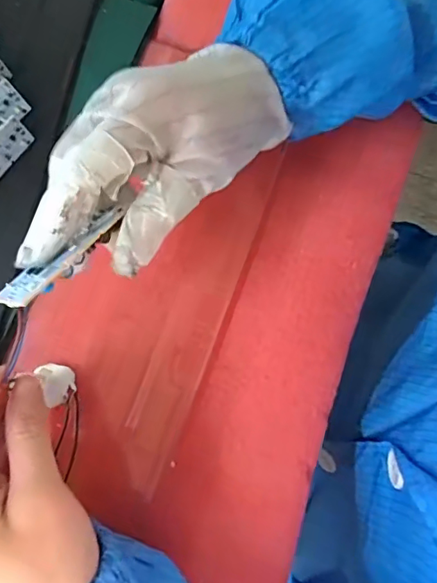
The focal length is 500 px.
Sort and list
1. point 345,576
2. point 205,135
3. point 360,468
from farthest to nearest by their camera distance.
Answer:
point 345,576
point 360,468
point 205,135

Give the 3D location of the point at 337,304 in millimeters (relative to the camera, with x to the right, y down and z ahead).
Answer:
(71, 5, 314)

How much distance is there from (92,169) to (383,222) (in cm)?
20.2

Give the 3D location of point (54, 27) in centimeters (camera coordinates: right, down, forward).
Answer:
(-12.9, -20.8, 36.1)

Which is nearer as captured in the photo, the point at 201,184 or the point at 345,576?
the point at 201,184

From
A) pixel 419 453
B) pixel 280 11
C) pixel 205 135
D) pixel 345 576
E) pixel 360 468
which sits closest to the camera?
pixel 205 135

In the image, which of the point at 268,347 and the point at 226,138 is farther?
the point at 268,347

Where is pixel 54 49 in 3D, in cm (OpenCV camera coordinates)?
(-12.9, -19.0, 36.2)

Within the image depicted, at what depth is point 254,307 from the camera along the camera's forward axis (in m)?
0.31

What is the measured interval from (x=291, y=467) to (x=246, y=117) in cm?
19.6

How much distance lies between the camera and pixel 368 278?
32.0 cm

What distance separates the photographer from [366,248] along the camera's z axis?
0.32 meters

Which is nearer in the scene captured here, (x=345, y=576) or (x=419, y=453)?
(x=419, y=453)

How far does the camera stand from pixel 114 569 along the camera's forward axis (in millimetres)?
227

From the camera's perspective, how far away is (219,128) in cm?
21.2

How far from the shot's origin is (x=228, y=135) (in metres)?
0.22

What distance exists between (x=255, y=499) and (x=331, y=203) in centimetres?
17.9

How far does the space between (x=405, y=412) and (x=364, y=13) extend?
0.724 ft

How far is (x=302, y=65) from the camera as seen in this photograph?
236mm

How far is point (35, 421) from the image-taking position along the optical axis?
220 mm

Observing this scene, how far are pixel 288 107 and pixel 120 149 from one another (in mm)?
95

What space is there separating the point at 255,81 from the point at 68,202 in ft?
0.35

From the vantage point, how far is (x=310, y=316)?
0.31m
